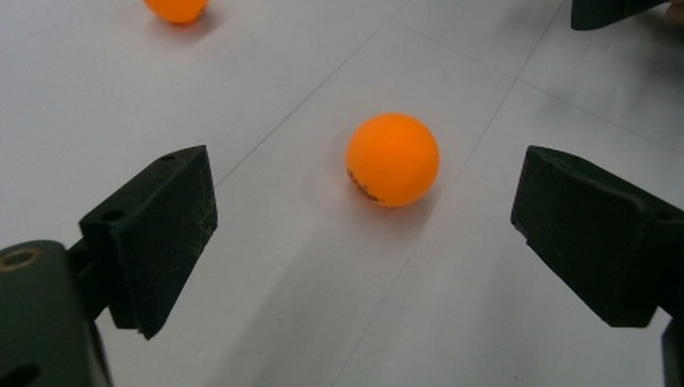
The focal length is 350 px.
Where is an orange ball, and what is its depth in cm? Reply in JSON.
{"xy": [392, 150], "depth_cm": 13.6}
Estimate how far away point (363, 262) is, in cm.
14.9
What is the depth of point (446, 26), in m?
0.241
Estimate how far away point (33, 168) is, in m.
0.160
